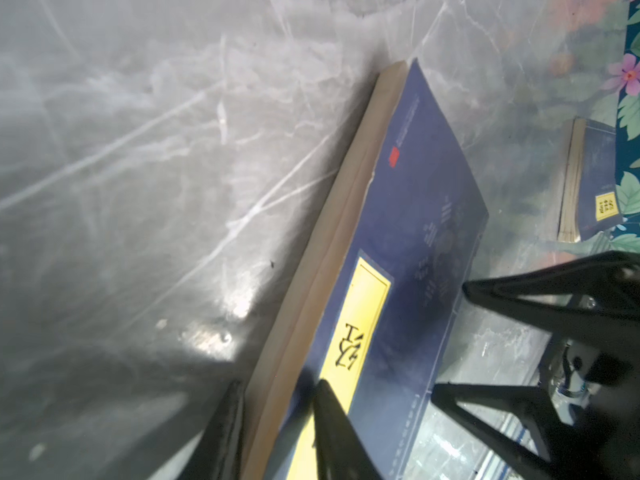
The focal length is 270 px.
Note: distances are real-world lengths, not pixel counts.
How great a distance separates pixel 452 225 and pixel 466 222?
0.019 meters

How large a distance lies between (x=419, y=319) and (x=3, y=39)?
0.174 metres

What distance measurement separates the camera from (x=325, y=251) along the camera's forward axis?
10.1 centimetres

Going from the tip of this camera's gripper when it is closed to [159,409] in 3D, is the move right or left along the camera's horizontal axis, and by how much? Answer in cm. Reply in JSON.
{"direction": "left", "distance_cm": 3.6}

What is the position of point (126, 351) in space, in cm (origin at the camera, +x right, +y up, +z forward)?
(-5.6, -3.0, 6.9)

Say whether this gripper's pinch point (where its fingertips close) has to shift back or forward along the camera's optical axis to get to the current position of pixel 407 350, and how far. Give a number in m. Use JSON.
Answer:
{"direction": "forward", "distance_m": 0.053}

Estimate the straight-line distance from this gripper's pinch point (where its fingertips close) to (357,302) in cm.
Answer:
4.3

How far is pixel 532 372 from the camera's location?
376mm

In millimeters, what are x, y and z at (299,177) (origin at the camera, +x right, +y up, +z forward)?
(-9, 22, 102)

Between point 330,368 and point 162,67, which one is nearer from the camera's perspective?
point 162,67

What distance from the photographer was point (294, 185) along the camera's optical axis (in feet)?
0.332

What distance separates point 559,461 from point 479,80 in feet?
0.690

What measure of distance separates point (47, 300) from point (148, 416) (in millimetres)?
44

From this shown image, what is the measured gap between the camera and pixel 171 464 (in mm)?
82

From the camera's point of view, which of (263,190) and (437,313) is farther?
(437,313)

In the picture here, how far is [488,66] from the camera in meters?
0.192

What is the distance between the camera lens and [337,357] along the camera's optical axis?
0.340 feet

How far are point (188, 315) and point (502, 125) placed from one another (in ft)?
0.805

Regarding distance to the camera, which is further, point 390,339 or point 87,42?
point 390,339

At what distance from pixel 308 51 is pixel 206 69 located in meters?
0.041

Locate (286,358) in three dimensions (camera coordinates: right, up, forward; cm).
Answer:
(-1.2, -3.8, 9.1)

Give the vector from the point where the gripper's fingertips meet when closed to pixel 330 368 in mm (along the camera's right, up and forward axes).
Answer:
(18, 7, 9)

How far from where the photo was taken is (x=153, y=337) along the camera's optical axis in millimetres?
74

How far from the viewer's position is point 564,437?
179 millimetres

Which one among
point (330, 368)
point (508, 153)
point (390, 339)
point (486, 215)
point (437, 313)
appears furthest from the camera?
point (508, 153)

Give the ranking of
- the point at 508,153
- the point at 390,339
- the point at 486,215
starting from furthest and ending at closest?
the point at 508,153
the point at 486,215
the point at 390,339

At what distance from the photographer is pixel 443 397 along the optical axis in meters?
0.185
